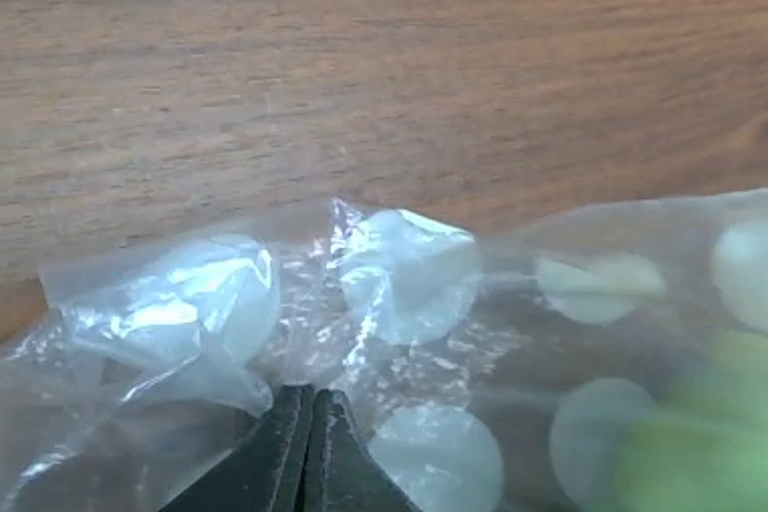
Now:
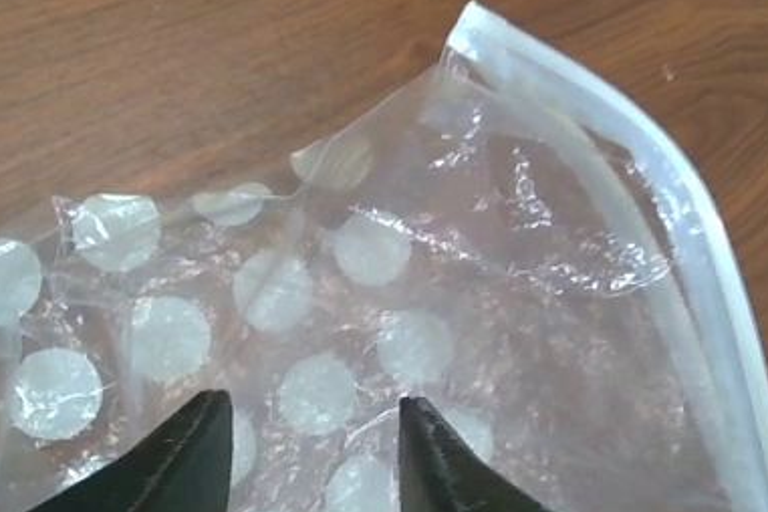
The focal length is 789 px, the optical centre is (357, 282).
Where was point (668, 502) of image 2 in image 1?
out of view
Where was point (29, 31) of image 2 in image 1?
out of view
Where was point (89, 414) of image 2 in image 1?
out of view
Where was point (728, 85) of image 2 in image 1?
out of view
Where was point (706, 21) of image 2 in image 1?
out of view
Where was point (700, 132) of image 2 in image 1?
out of view
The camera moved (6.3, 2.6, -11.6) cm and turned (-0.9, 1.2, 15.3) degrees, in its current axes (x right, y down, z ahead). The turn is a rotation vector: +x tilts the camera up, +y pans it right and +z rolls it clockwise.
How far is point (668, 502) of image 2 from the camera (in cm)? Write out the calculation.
In image 1: out of view, so can't triangulate
Depth ≈ 34.5 cm
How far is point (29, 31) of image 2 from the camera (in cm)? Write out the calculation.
In image 1: out of view, so can't triangulate
Depth ≈ 26.2 cm
